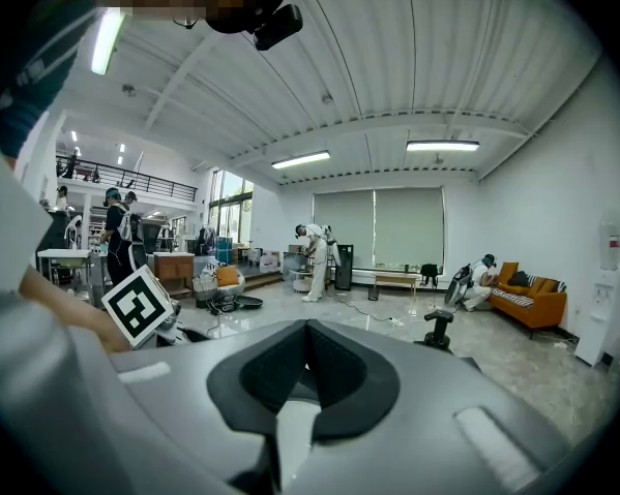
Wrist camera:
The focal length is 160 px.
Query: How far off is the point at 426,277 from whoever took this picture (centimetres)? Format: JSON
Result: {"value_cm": 249.8}
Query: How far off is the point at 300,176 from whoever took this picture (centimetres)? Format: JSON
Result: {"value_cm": 326.1}
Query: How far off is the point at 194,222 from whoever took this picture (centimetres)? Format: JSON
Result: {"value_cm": 559.0}
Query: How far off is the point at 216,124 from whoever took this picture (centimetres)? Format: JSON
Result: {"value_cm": 148.8}
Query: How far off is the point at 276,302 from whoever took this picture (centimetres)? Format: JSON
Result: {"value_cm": 210.1}
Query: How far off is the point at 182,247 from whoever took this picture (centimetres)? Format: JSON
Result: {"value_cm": 449.7}
